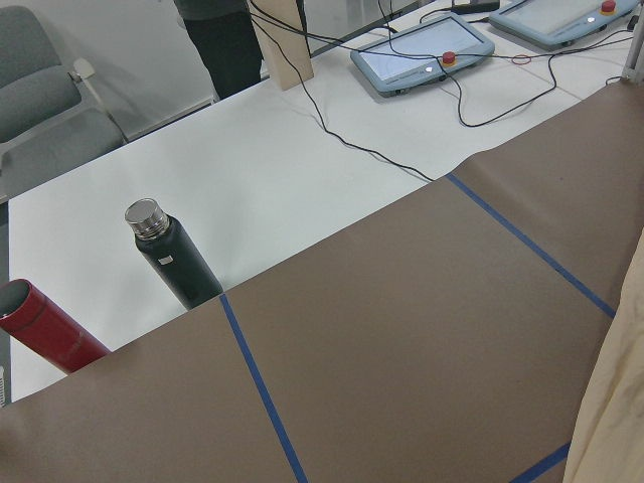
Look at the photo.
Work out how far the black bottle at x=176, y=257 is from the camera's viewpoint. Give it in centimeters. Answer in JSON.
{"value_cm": 67.6}
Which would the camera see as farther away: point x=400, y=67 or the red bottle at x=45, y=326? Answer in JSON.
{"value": "point x=400, y=67"}
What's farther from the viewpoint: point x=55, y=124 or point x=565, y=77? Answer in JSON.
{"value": "point x=55, y=124"}
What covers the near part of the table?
A brown sheet marked with blue tape lines covers it.
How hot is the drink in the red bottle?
I can't tell the temperature of anything inside it from a photo.
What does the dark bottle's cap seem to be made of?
It seems to be made of shiny metal.
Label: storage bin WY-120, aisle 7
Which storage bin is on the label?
Bin WY-120
